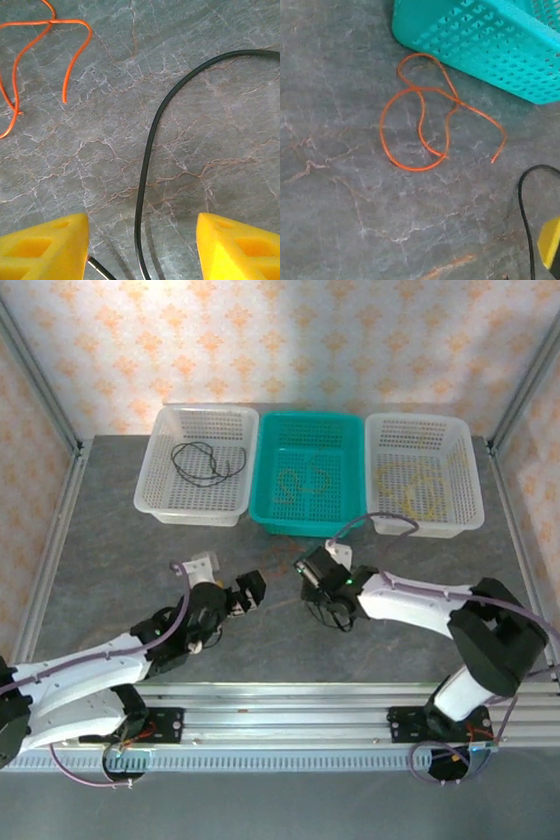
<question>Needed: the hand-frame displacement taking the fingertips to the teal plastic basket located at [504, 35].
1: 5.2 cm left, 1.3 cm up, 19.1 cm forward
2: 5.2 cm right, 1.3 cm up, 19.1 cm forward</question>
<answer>2</answer>
